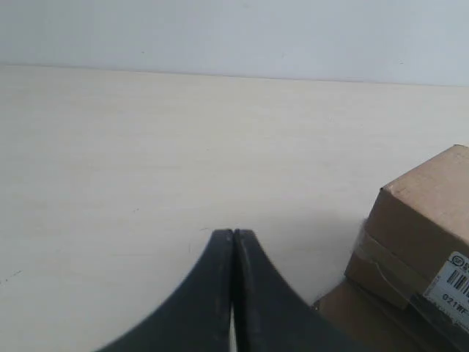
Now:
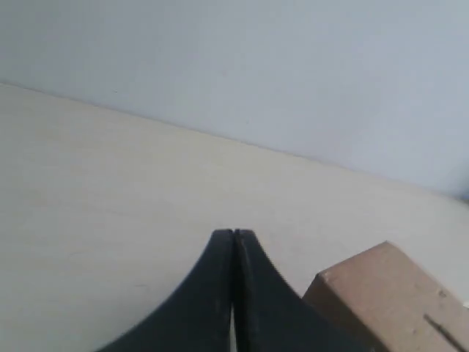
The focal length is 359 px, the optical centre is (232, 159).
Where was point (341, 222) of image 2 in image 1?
[402, 139]
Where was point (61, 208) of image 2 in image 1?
[118, 172]
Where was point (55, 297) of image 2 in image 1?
[128, 251]
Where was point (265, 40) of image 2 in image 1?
out of view
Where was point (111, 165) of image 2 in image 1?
[155, 125]
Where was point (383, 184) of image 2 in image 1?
[445, 91]
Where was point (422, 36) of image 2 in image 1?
out of view
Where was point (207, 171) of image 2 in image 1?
[249, 113]
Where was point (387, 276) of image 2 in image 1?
[461, 178]
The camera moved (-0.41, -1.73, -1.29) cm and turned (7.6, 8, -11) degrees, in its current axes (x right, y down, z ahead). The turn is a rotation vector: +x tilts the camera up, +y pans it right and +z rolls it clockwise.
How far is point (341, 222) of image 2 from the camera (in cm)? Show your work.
Same point in image 1: (402, 139)
Lens distortion: small
Without the rotation = (402, 139) rotated by (-7.6, -8, 11) degrees = (341, 213)
Shift in y = 213 - 222 = -9 px, too small to triangulate
Estimated depth ≈ 60.2 cm
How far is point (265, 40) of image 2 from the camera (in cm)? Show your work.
Same point in image 1: out of view, so can't triangulate
Estimated depth ≈ 62.9 cm
